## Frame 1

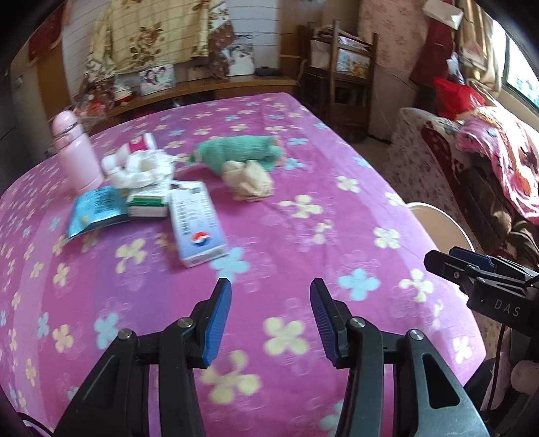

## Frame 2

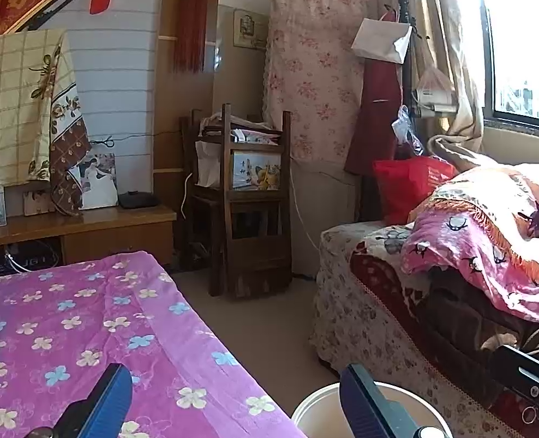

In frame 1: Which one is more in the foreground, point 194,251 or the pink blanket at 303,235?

point 194,251

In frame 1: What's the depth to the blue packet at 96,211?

roughly 19.2 cm

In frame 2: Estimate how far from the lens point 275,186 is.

roughly 167.8 cm

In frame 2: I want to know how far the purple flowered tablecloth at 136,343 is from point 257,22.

roughly 211.2 cm

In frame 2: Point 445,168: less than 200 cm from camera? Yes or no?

yes

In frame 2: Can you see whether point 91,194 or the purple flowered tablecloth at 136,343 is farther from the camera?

point 91,194

